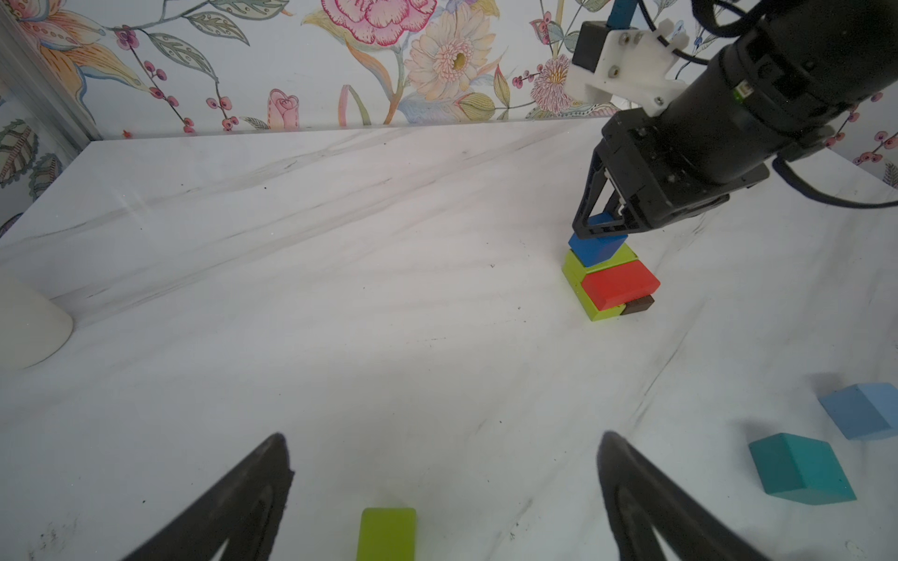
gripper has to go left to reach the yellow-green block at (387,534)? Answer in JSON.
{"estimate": true}
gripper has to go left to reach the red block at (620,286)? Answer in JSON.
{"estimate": false}
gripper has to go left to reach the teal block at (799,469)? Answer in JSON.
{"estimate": false}
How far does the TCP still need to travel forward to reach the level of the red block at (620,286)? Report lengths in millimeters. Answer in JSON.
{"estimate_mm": 181}
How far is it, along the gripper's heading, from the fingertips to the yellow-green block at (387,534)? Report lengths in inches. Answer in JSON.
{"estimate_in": 1.2}
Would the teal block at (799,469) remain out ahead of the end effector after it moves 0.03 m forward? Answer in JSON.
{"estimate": true}
